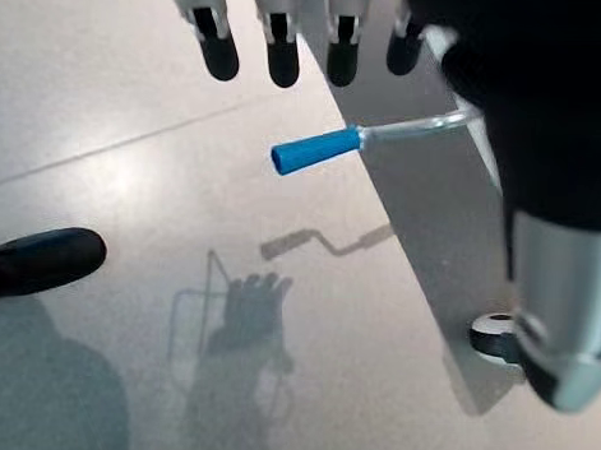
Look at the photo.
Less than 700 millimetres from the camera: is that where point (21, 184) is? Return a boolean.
true

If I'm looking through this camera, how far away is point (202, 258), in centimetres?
roughly 58.5 centimetres

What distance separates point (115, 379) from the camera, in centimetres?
roughly 53.1 centimetres

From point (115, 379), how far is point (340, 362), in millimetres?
roughly 302 millimetres

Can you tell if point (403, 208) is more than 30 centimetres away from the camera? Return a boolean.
true

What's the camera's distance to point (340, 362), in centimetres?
roughly 60.1 centimetres

